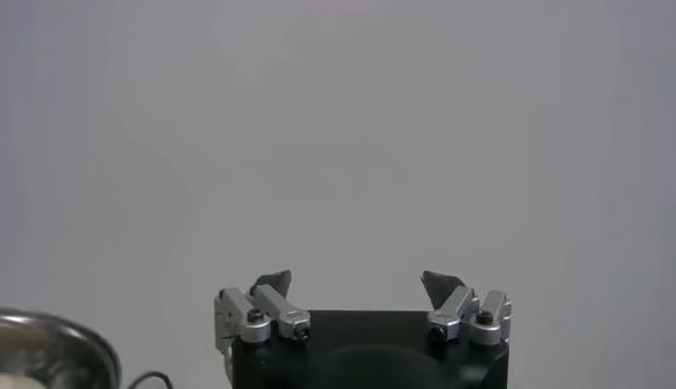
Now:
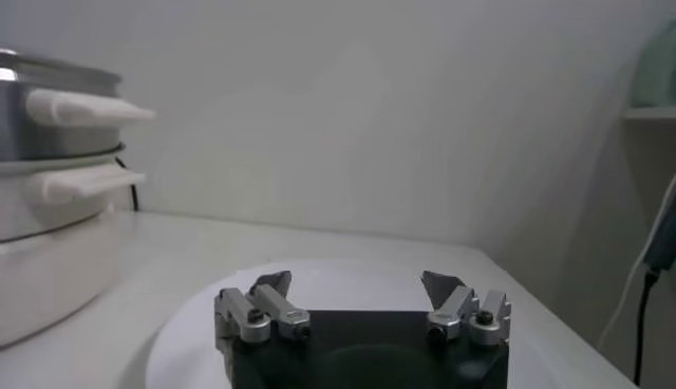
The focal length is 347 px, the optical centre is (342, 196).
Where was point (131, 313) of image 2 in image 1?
out of view
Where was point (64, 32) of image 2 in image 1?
[154, 224]
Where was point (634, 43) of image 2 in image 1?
out of view
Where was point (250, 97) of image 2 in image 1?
hidden
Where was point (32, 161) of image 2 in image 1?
out of view
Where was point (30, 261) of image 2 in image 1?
out of view
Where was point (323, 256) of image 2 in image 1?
out of view
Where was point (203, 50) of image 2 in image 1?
[277, 264]
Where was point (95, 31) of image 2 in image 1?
[179, 227]
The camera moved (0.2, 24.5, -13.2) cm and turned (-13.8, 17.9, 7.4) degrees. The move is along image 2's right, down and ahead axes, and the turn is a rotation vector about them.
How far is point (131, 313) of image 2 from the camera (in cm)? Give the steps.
In image 1: out of view, so can't triangulate
Depth by eye ≈ 33.3 cm
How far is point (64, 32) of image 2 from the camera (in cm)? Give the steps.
In image 1: (154, 224)
Lens distortion: small
With the camera's turn undone = (154, 224) rotated by (13.8, -17.9, -7.4) degrees = (-21, 175)
Disparity in y = 175 - 32 = 143 px
Pixels from centre = 175 - 196 = -21 px
Depth = (focal length · move down - pixels from centre · move ahead) / disparity = (347 · 24.5 - (-21) · (-13.2)) / 143 = (8501.5 - 277.2) / 143 = 8224.3 / 143 = 57.5 cm
